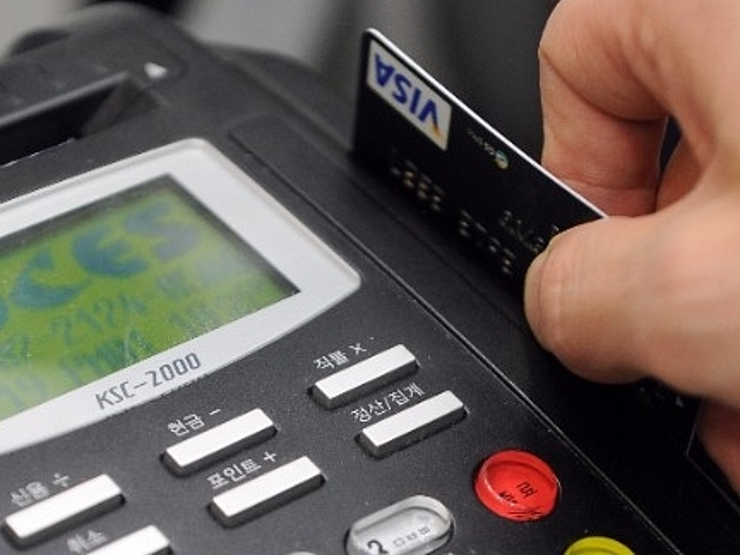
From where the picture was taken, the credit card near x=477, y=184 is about 417 millimeters away.
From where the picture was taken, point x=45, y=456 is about 382 millimeters away.
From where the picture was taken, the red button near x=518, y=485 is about 389 millimeters away.
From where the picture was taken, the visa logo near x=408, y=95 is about 423 millimeters away.
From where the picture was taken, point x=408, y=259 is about 424 millimeters away.
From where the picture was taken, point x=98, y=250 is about 418 millimeters away.
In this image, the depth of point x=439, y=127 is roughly 419 millimeters.
